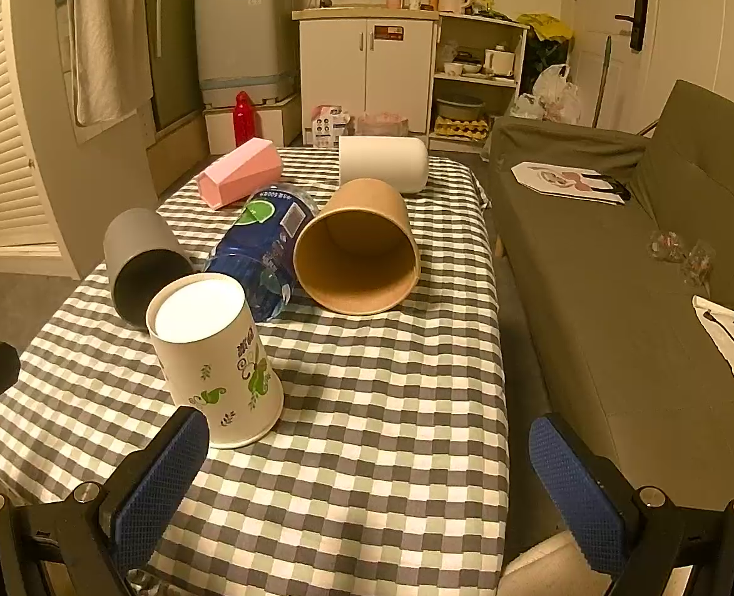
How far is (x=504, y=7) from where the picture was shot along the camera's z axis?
5.641ft

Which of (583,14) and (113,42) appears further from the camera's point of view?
(583,14)

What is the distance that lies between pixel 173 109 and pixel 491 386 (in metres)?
2.040

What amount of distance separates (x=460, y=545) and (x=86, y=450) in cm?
22.9

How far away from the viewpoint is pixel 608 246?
764mm

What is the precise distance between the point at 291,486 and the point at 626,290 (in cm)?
73.7

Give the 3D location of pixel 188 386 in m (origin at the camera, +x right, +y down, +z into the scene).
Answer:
(-0.088, 0.043, 0.172)

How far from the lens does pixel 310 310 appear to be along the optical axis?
295 mm

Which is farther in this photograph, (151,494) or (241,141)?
(241,141)

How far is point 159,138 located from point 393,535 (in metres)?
1.934

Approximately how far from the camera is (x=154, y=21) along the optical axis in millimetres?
1243

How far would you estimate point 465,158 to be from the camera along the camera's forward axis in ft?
6.359

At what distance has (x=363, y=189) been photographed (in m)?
0.290

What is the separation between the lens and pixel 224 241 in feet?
0.832

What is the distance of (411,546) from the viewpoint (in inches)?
6.36

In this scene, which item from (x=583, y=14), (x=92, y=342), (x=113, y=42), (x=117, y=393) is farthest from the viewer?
(x=583, y=14)

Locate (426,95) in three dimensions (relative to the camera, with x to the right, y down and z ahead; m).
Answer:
(0.312, -1.074, 1.831)
